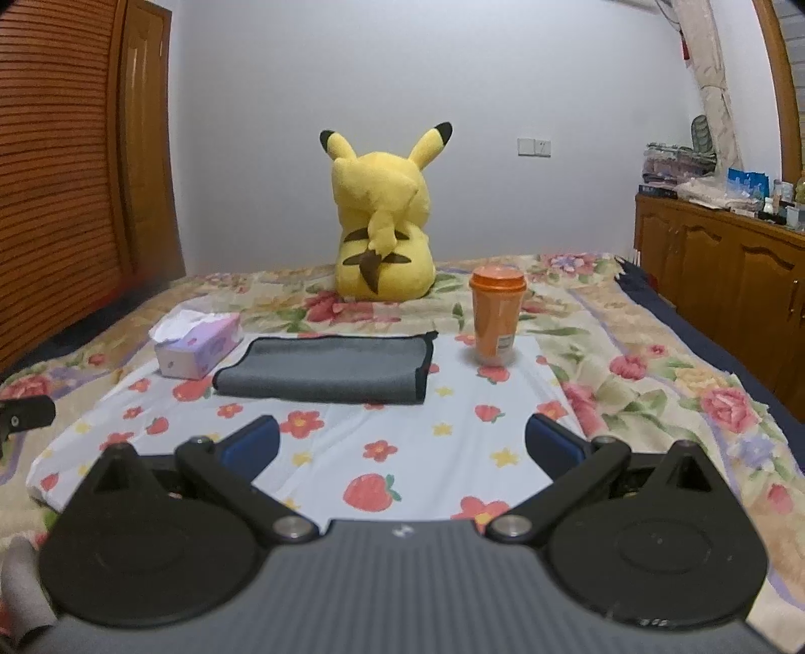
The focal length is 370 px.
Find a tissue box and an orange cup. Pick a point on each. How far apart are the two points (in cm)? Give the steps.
Tissue box: at (188, 357), depth ≈ 50.7 cm
Orange cup: at (498, 287), depth ≈ 49.3 cm
Gap in the image plane ≈ 47.4 cm
Depth gap = 50.7 - 49.3 = 1.4 cm
Total distance = sqrt(gap in the image plane^2 + depth gap^2) = sqrt(47.4^2 + 1.4^2) = 47.4 cm
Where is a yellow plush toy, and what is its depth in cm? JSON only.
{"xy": [381, 196], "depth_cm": 76.7}
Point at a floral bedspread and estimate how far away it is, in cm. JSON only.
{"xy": [630, 380], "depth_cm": 51.0}
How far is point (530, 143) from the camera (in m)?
1.609
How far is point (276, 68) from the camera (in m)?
1.503
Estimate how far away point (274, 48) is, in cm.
145.4
